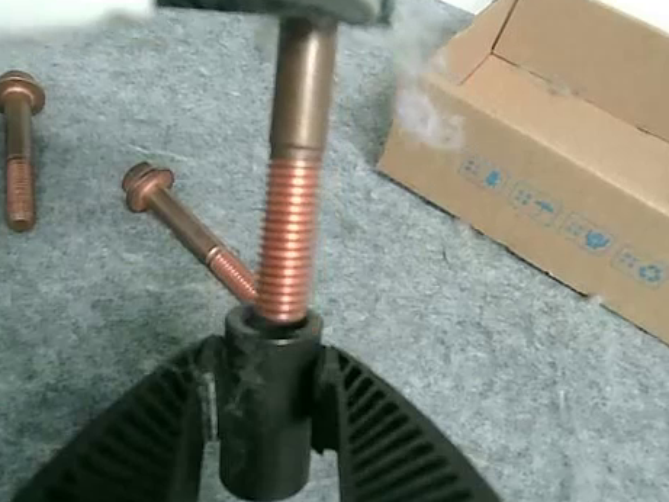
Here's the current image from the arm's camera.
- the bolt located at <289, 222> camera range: 11 centimetres
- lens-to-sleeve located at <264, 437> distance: 12 centimetres
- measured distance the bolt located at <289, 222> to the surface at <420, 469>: 4 centimetres
